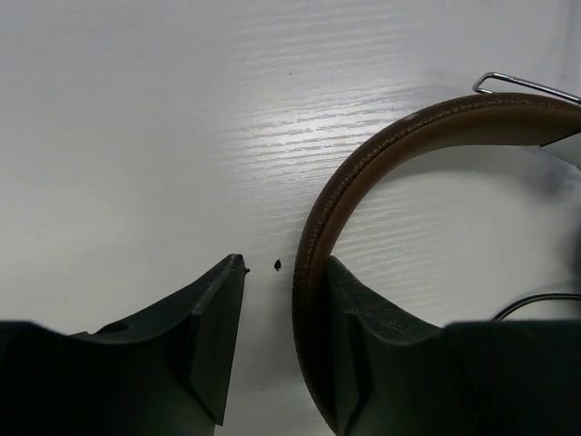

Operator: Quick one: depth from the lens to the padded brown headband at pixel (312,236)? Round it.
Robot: roughly 13 cm
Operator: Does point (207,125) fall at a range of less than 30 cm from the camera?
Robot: yes
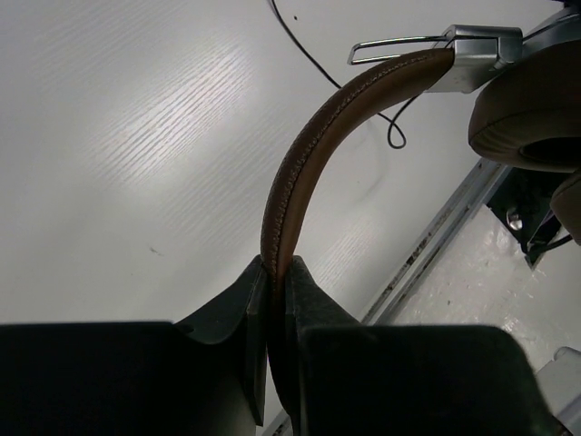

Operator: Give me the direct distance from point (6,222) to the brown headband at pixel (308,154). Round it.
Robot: roughly 29 cm
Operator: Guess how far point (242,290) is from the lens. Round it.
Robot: roughly 10 cm
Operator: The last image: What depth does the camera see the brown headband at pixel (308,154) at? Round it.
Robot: roughly 12 cm
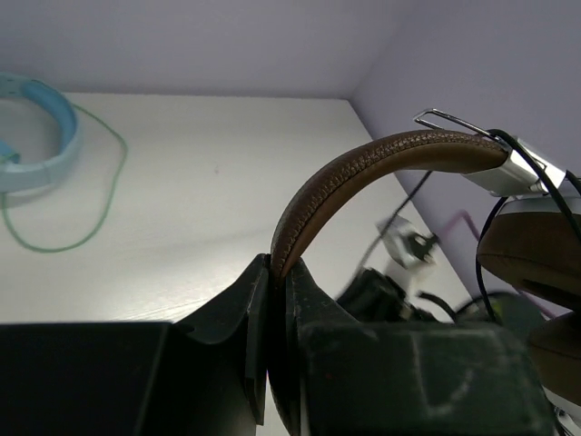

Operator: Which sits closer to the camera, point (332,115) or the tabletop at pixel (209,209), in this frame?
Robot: the tabletop at pixel (209,209)
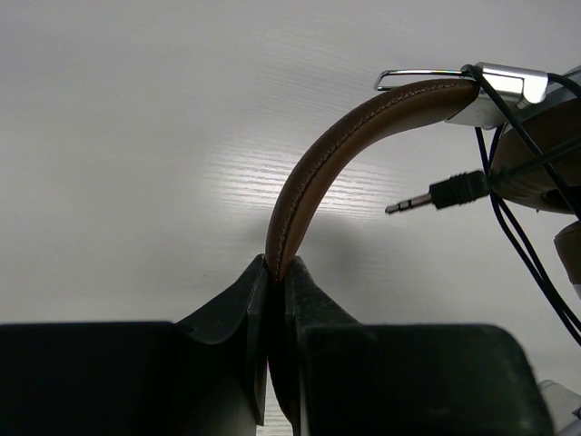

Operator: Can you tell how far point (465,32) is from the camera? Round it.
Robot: roughly 34 cm
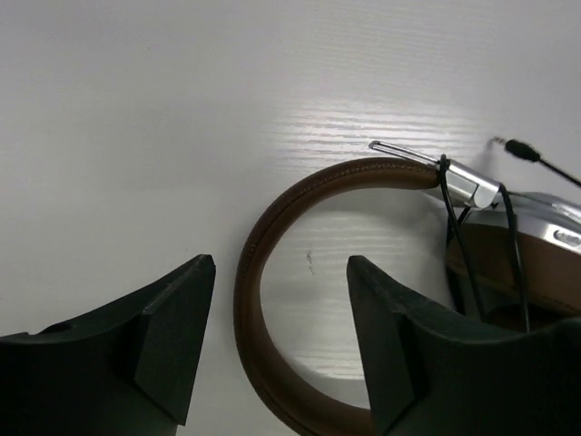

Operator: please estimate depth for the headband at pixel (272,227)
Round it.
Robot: roughly 17 cm
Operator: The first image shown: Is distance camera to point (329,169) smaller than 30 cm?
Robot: yes
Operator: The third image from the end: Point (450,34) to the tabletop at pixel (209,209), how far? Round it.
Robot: roughly 60 cm
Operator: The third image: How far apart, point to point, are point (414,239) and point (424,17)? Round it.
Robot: roughly 65 cm
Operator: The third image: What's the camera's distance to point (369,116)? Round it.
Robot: roughly 92 cm
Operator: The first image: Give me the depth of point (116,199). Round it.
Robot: roughly 15 cm
